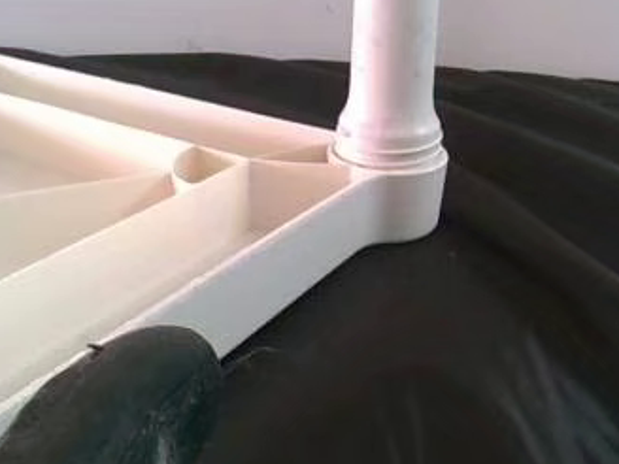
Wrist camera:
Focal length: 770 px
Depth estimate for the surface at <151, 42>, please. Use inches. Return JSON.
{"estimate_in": 23.6}
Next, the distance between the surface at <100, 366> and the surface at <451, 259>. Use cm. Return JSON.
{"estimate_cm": 27.2}
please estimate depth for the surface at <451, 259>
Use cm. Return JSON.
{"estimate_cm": 33.9}
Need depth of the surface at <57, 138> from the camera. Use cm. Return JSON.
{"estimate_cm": 37.9}
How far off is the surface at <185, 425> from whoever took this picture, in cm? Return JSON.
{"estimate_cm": 8.5}
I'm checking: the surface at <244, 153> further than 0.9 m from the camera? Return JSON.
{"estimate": false}
